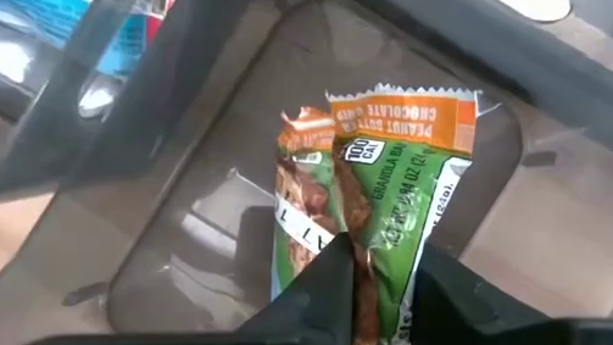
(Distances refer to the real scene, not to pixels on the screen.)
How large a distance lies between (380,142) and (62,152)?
0.293 feet

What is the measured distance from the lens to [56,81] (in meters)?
0.108

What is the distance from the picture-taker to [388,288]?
0.274 feet

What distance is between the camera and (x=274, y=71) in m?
0.173

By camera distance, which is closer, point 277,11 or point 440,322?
point 440,322

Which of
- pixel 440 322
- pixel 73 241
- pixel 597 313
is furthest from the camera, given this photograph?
pixel 73 241

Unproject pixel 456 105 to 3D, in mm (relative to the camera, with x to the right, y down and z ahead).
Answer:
(35, -16, 89)

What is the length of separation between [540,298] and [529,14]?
11.4 cm

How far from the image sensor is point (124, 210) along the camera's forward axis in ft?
0.586

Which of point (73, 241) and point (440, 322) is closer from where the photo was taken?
point (440, 322)

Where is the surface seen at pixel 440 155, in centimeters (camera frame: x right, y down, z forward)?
(3.0, -0.4, 8.6)

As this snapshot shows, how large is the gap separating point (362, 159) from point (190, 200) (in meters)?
0.104

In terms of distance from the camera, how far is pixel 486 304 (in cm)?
6.2

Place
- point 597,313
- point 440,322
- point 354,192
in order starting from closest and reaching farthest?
point 440,322 < point 354,192 < point 597,313

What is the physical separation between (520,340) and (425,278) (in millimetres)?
33

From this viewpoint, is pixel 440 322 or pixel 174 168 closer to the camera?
pixel 440 322

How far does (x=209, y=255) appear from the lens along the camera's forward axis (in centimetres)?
17.4

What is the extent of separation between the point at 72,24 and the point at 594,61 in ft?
0.646

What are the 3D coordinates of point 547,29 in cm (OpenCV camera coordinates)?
(9.3, -5.5, 14.5)

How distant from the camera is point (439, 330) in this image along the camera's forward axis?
0.227 feet

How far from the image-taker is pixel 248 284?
172 mm

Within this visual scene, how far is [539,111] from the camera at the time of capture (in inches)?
6.25

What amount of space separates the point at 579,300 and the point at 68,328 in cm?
22.0
